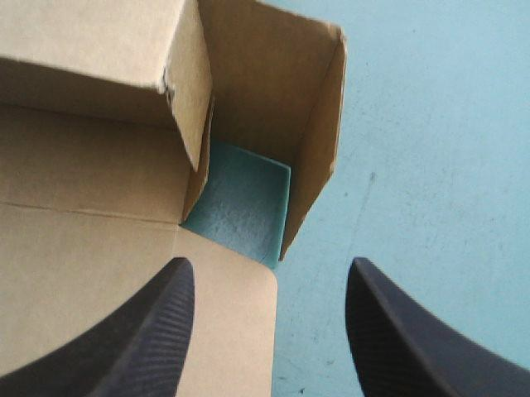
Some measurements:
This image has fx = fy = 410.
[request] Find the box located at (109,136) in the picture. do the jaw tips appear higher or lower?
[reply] In the picture, the jaw tips appear lower than the box located at (109,136).
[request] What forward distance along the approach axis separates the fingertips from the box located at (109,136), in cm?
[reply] 29.1 centimeters more.
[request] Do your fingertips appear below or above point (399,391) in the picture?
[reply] In the picture, the fingertips are above point (399,391).
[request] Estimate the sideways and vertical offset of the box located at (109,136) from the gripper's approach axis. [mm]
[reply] Move 155 millimeters to the left and 31 millimeters down.
